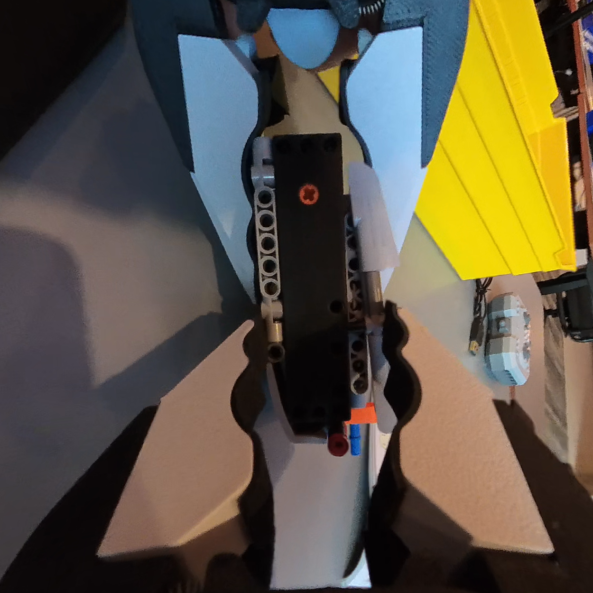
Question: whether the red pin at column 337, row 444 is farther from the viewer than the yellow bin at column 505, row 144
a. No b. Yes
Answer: a. No

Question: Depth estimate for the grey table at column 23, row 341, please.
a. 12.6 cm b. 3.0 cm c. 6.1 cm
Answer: a. 12.6 cm

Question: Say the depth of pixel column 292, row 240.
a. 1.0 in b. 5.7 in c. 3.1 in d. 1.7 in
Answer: b. 5.7 in

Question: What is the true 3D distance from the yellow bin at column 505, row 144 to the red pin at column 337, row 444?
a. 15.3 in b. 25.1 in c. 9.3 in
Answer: c. 9.3 in

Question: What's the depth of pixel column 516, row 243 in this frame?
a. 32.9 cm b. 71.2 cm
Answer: a. 32.9 cm

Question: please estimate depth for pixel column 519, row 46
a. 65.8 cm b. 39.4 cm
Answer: b. 39.4 cm

